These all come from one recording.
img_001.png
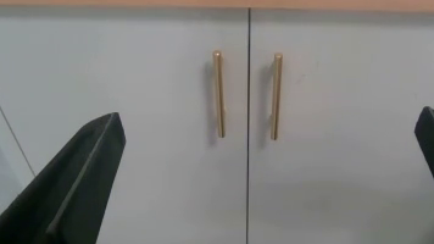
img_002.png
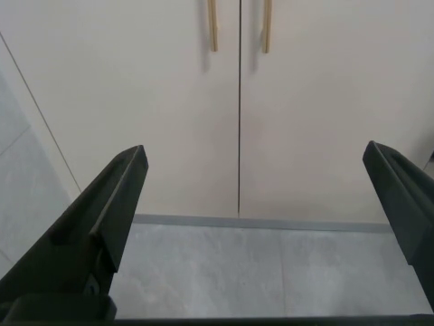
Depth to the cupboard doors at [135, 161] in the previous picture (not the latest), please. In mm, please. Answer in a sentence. The image puts the cupboard doors at [135, 161] in the previous picture (not the latest) at a depth of 661 millimeters.
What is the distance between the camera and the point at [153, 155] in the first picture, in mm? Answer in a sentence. The estimated depth of the point at [153, 155] in the first picture from the camera is 647 millimeters.
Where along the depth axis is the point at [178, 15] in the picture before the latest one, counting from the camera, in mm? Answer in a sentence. The point at [178, 15] in the picture before the latest one is at a depth of 485 millimeters.
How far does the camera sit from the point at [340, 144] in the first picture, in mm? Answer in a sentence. The image puts the point at [340, 144] in the first picture at a depth of 592 millimeters.
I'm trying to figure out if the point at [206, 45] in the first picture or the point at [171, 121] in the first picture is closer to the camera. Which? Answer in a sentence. Between the point at [206, 45] in the first picture and the point at [171, 121] in the first picture, the lens is nearest to the point at [206, 45] in the first picture.
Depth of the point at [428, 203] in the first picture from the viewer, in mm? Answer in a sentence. Relative to the camera, the point at [428, 203] in the first picture sits at a depth of 658 millimeters.
